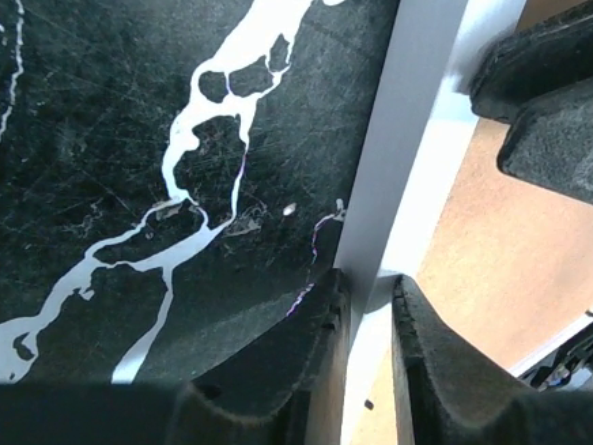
the depth at pixel (314, 374)?
A) 43 millimeters
B) 83 millimeters
C) 22 millimeters
Answer:
B)
Pixel (316, 430) or pixel (420, 261), farther from camera?
A) pixel (316, 430)
B) pixel (420, 261)
Answer:
B)
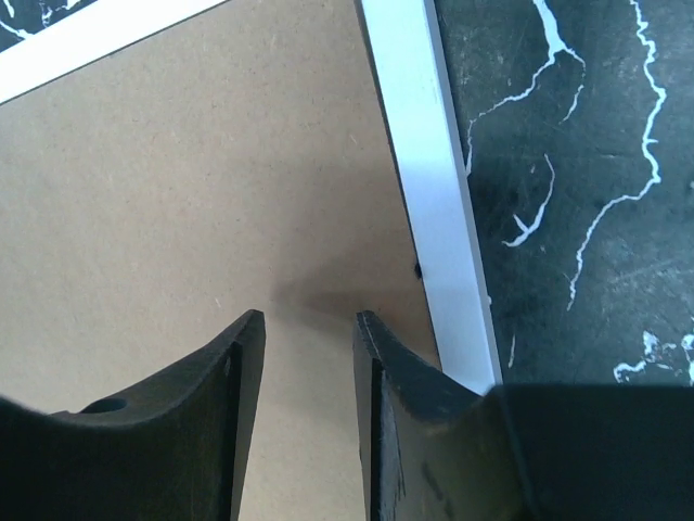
the depth at pixel (431, 449)?
A) 23 millimeters
B) 49 millimeters
C) 5 millimeters
D) 10 millimeters
Answer:
B)
Pixel (252, 470) or pixel (424, 178), farther from camera?
A) pixel (252, 470)
B) pixel (424, 178)
Answer:
A)
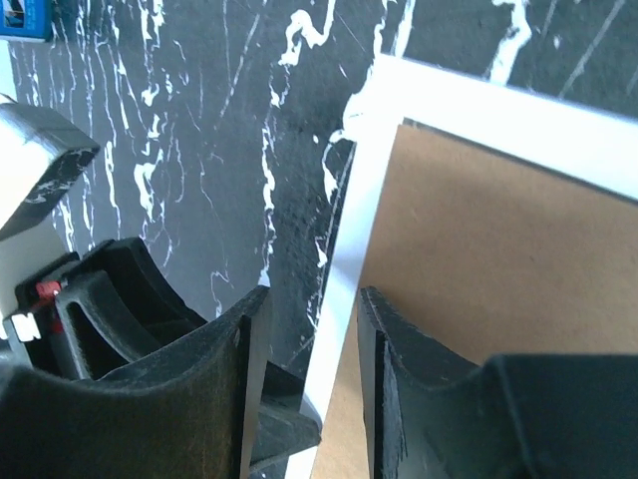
the depth at pixel (261, 135)?
A) 142 millimeters
B) 101 millimeters
C) 280 millimeters
D) 199 millimeters
Answer:
D)
Pixel (226, 342) or pixel (121, 45), farther from camera?
A) pixel (121, 45)
B) pixel (226, 342)
Answer:
A)
